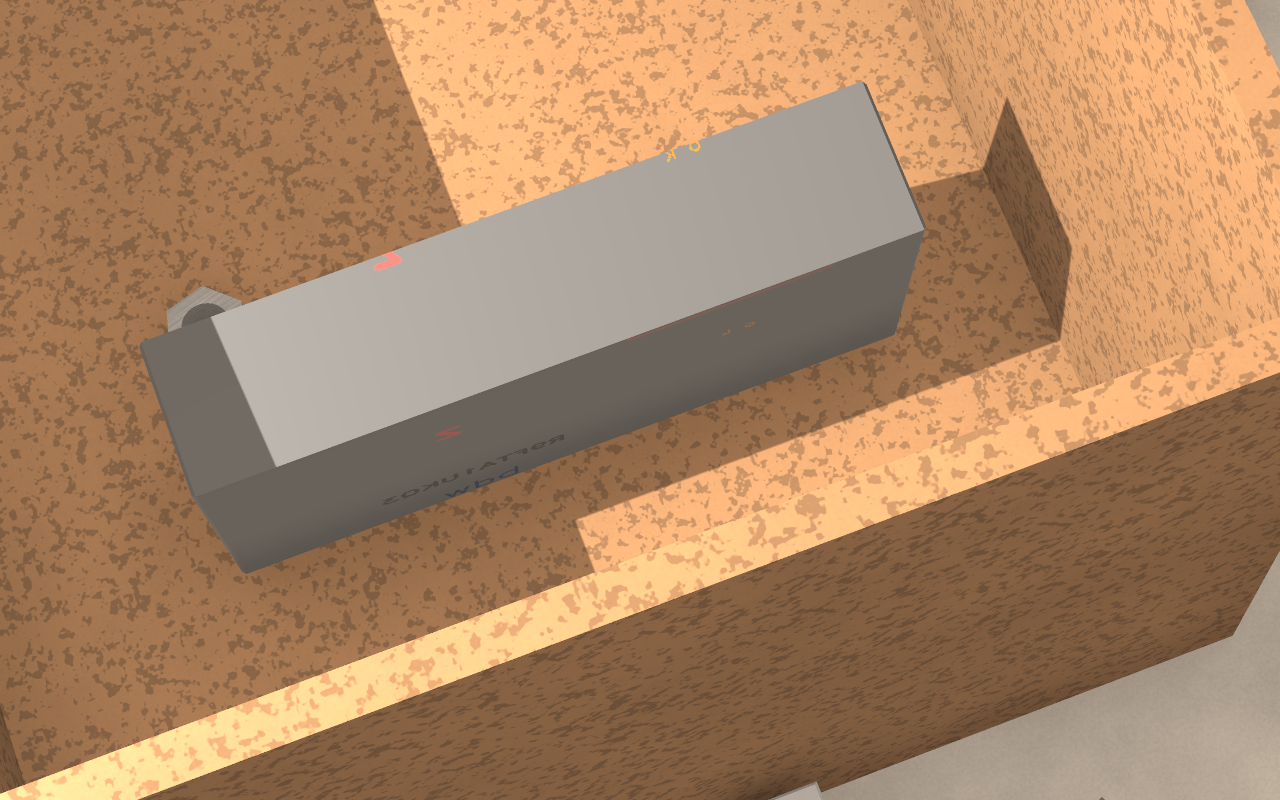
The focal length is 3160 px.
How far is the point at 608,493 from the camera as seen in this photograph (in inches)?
31.23

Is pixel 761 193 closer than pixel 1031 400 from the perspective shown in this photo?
Yes

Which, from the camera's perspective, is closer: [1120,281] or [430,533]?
[1120,281]

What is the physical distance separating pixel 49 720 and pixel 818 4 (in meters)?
0.272

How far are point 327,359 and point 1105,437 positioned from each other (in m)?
0.210

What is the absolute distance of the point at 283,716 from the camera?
1.820 ft

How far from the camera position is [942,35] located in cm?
80.8

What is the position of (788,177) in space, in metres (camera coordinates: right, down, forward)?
(0.034, -0.051, 0.719)

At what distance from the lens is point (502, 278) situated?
0.713 metres

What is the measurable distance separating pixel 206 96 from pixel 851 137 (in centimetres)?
19.8

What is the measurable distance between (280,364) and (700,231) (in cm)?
9.9

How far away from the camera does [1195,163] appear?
628mm

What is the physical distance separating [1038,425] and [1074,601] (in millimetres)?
120

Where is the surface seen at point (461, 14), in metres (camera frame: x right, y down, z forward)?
(-0.047, -0.102, 0.838)

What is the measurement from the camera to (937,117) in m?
0.823

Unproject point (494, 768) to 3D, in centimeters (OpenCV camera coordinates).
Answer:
(-2.9, 7.3, 62.5)

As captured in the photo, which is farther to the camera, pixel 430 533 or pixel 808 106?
pixel 430 533

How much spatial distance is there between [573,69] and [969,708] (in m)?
0.206

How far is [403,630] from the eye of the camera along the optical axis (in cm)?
78.4

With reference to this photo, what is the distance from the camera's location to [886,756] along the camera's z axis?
29.85 inches

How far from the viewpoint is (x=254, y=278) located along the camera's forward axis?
81.6 cm
